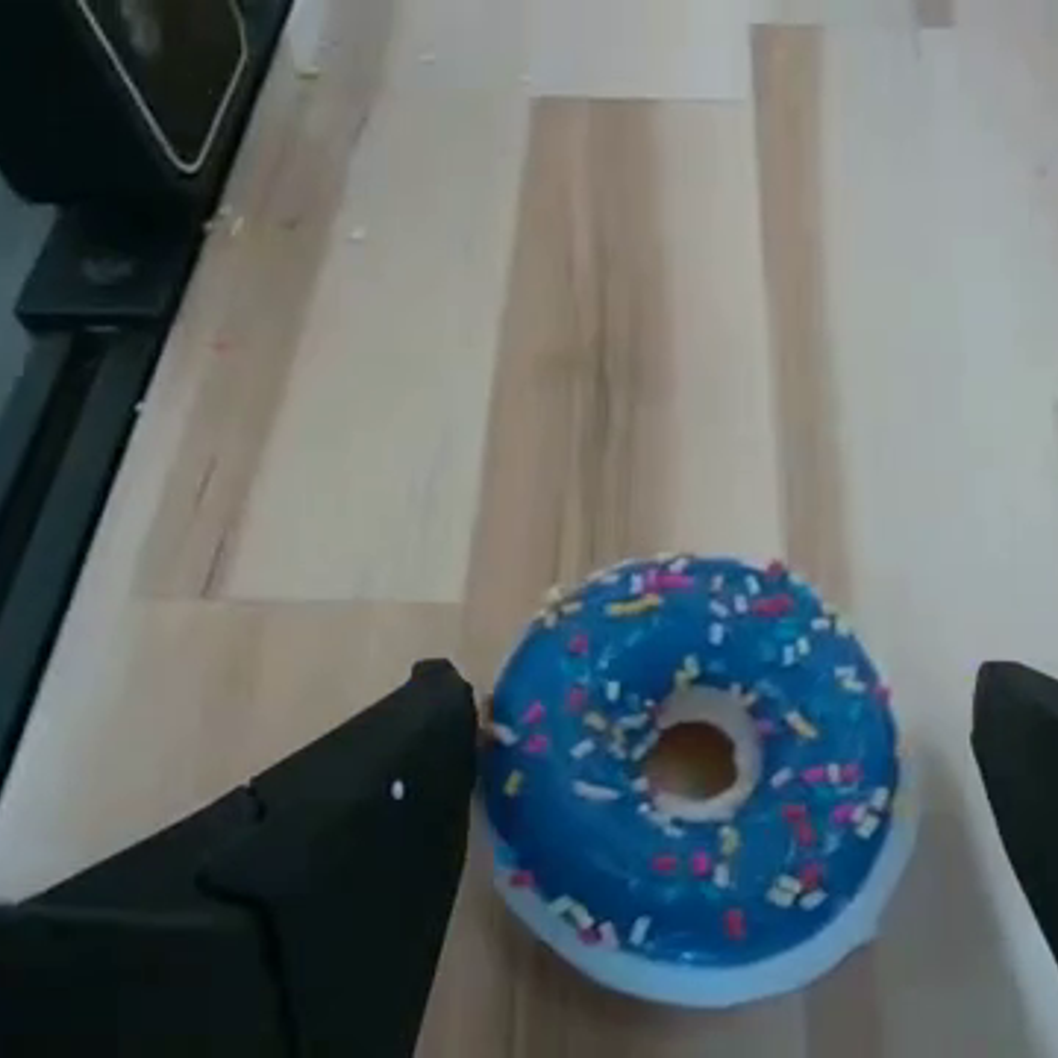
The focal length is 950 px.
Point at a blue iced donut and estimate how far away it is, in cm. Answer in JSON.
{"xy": [683, 891], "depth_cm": 9.2}
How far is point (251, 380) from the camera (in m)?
0.148
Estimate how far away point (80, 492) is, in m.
0.138
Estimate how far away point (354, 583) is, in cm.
13.0
